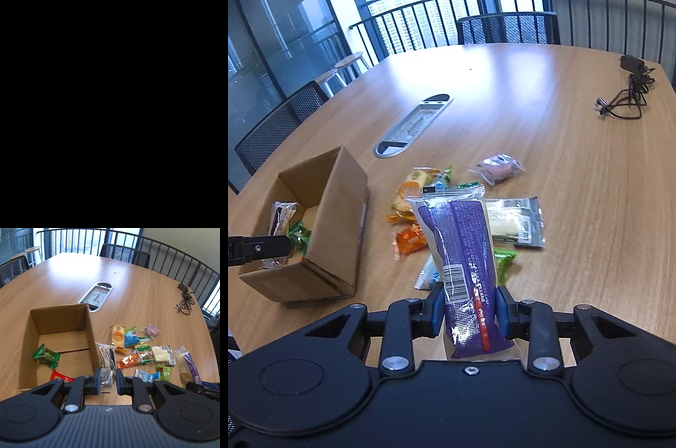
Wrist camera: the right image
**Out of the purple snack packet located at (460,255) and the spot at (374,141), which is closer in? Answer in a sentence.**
Of the purple snack packet located at (460,255) and the spot at (374,141), the shallower in depth is the purple snack packet located at (460,255).

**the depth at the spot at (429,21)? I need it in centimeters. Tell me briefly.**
The depth of the spot at (429,21) is 154.0 cm.

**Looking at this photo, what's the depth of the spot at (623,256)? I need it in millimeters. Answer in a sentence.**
Seen from the camera, the spot at (623,256) lies at a depth of 249 mm.

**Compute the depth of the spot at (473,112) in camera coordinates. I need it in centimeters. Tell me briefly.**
The spot at (473,112) is at a depth of 50.2 cm.

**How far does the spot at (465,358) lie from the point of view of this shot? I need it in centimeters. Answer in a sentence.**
From the lens, the spot at (465,358) is about 12.1 cm away.

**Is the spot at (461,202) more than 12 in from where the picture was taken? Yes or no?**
no

